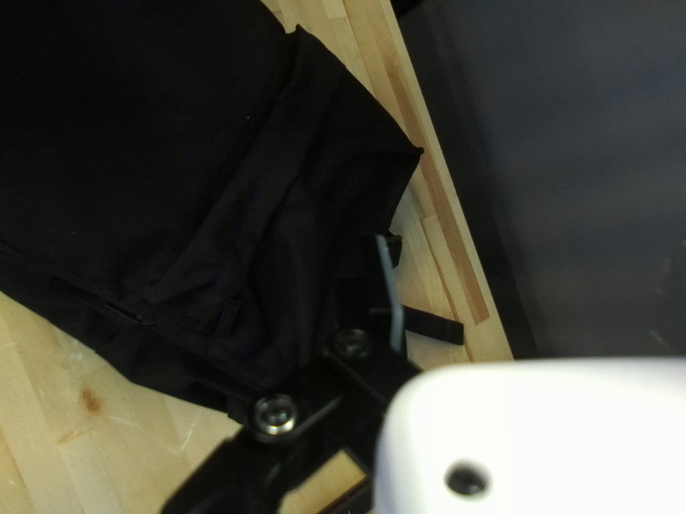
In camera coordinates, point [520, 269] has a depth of 78.7 centimeters.
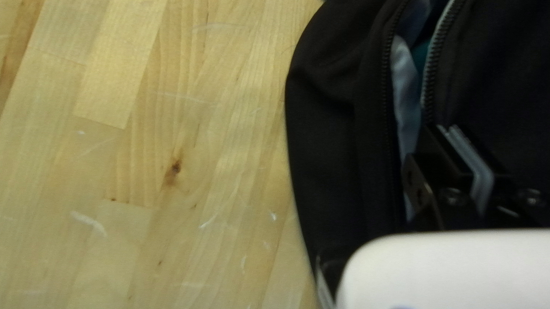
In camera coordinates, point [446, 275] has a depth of 7.2 centimeters.
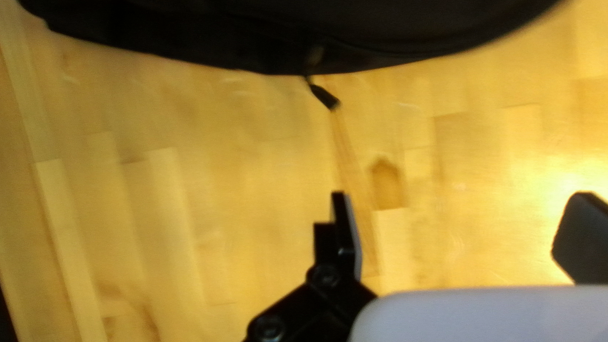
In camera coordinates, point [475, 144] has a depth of 31.7 centimeters.
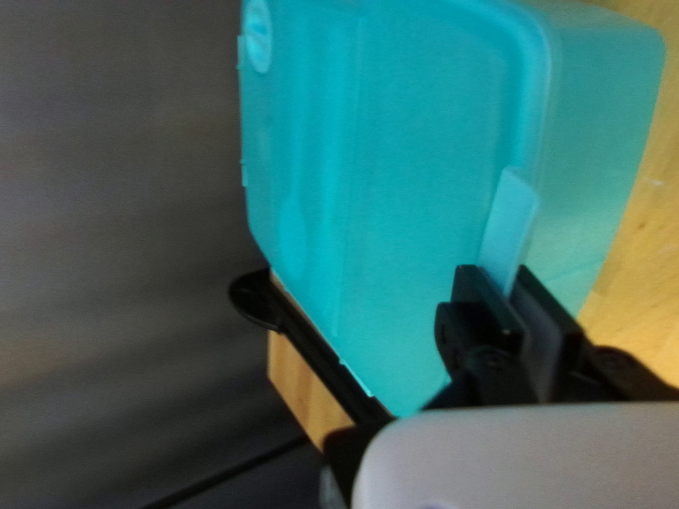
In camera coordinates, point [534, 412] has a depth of 8.0 centimeters.
